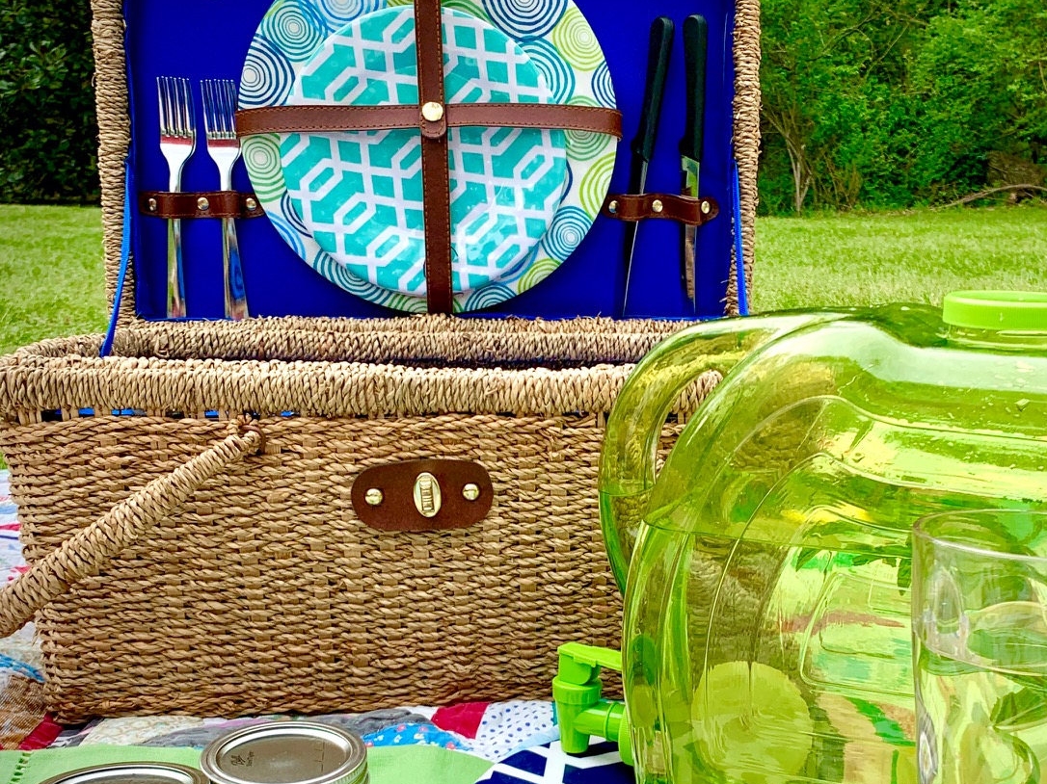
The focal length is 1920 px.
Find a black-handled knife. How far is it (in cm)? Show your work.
Position in the image: (647, 133)
Edge pixels: (619, 314), (664, 17)
Apparent size = sqrt((664 - 619)^2 + (314 - 17)^2) = 300 px
Physical size: about 19.9 cm
Distance from the camera = focal length * physical size / apparent size = 1920 * 19.9 / 300 = 127.4 cm
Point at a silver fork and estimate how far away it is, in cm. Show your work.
Position in the image: (176, 162)
Edge pixels: (172, 75), (176, 318)
Apparent size = sqrt((176 - 172)^2 + (318 - 75)^2) = 243 px
Physical size: about 16.0 cm
Distance from the camera = focal length * physical size / apparent size = 1920 * 16.0 / 243 = 126.4 cm
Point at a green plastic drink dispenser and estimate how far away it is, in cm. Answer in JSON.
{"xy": [834, 542], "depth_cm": 81.8}
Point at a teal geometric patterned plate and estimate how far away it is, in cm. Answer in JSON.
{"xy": [383, 168], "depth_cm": 127.5}
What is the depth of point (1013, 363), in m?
0.782
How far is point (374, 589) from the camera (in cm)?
103.4
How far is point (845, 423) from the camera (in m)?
0.809
